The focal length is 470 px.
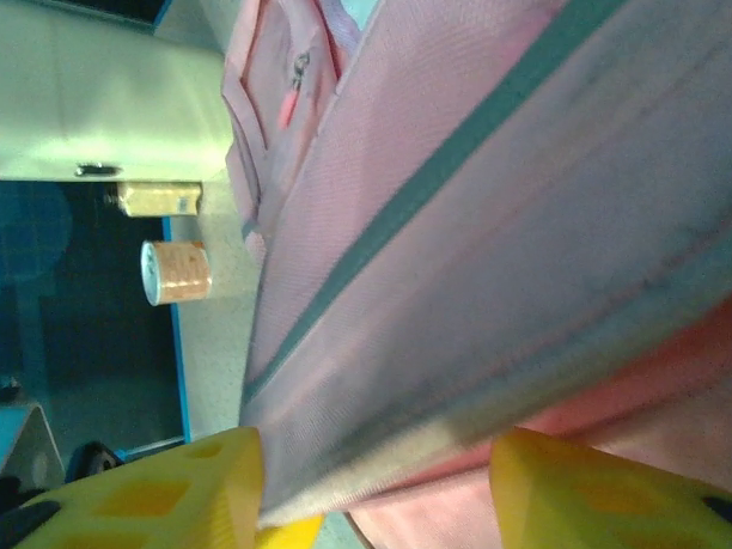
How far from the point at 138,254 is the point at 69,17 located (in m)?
0.396

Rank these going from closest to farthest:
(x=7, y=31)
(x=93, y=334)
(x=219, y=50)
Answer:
1. (x=7, y=31)
2. (x=219, y=50)
3. (x=93, y=334)

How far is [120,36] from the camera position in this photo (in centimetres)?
41.9

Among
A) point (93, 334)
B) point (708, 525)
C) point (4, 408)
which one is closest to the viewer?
point (708, 525)

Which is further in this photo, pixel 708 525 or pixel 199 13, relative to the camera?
pixel 199 13

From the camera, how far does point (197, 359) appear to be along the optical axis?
63.7 cm

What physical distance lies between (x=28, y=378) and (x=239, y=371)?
0.349 metres

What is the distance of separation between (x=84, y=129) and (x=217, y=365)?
0.987 ft

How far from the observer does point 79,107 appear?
0.394 m

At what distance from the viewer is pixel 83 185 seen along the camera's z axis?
2.252 feet

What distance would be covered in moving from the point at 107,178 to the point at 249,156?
9.43 inches

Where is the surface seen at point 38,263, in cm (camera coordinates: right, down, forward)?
(-45.8, -1.5, 65.2)

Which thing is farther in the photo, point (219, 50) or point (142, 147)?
point (219, 50)

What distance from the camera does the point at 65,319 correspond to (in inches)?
26.35

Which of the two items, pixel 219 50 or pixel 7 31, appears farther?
pixel 219 50

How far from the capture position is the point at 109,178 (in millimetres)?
483

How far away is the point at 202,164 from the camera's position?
493mm

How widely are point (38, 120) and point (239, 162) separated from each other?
17.9cm

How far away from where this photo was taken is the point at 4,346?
62.6 centimetres

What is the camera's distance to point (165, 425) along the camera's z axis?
751mm

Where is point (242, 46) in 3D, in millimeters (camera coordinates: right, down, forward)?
(-83, -153, 313)

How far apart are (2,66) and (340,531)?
0.450 m

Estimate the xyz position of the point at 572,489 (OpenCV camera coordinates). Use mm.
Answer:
(29, 31, 66)
